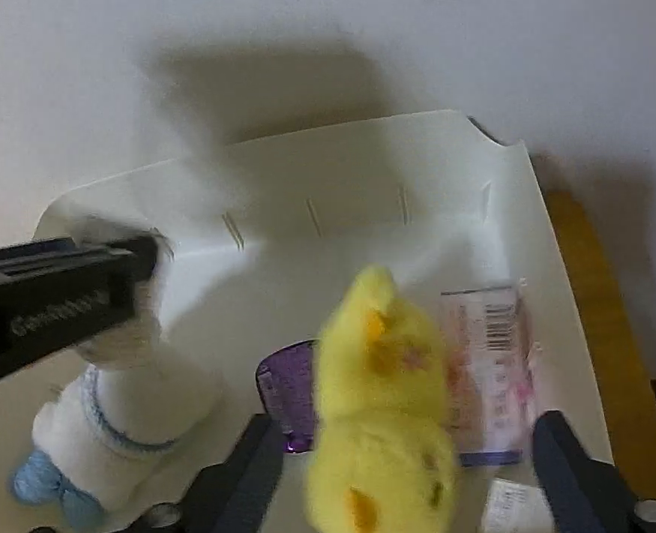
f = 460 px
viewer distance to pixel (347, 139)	209 mm
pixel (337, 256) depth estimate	245 mm
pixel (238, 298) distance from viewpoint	247 mm
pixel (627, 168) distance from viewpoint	229 mm
